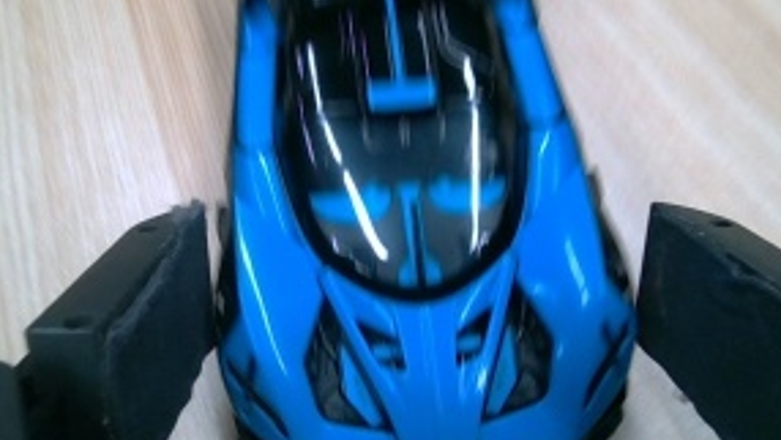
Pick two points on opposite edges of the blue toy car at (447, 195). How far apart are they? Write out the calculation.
True size: about 5.2 cm
Edge pixels: (233, 195), (591, 195)
Size in pixels = 591 - 233 = 358 px
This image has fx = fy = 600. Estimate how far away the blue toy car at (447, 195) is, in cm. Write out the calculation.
Distance = focal length * true size / size in pixels = 600 * 5.2 / 358 = 8.7 cm
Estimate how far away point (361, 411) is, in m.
0.077
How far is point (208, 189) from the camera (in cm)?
13.2
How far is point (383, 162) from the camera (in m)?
0.087
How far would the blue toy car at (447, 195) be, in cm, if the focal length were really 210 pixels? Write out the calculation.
Distance = focal length * true size / size in pixels = 210 * 5.2 / 358 = 3.1 cm
